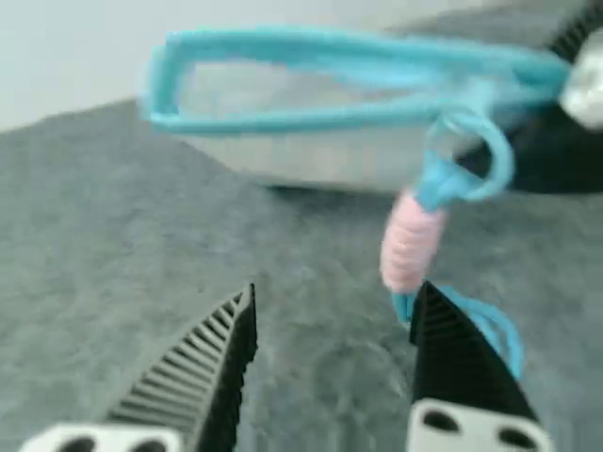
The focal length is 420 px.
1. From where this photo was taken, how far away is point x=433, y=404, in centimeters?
8 cm
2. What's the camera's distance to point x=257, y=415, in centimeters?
21 cm
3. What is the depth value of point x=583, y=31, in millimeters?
126 mm
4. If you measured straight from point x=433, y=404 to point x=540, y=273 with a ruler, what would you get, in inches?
7 in
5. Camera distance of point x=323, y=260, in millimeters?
263 mm
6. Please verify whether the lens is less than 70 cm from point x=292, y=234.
yes
